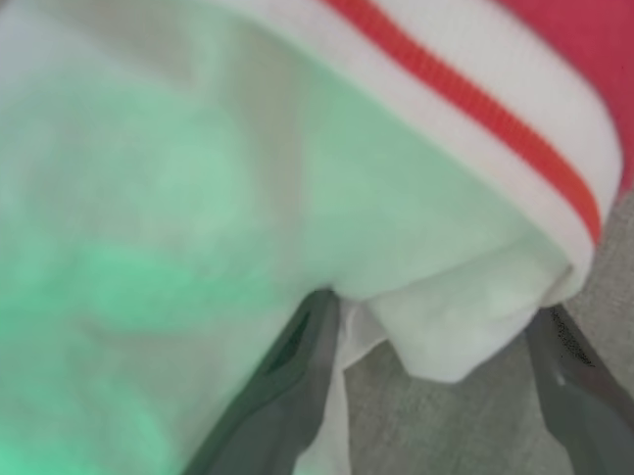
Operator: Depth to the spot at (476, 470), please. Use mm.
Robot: 105
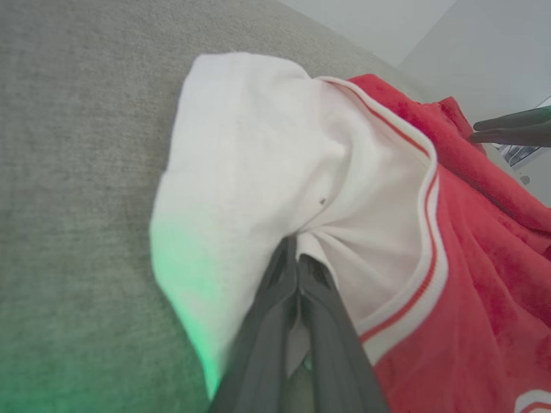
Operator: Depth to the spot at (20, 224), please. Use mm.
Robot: 70
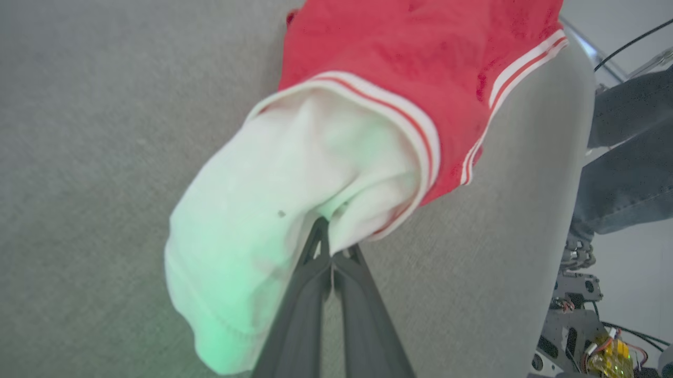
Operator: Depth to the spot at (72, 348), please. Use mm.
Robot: 103
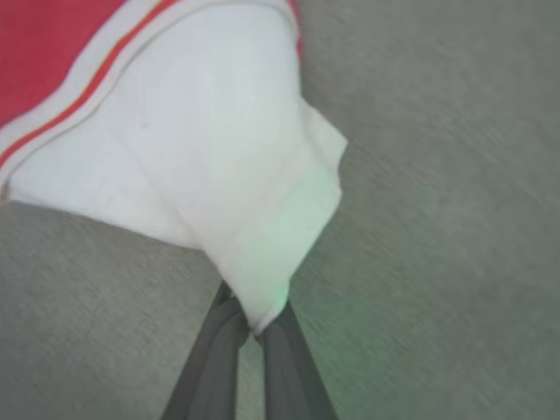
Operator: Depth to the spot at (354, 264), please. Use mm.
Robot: 142
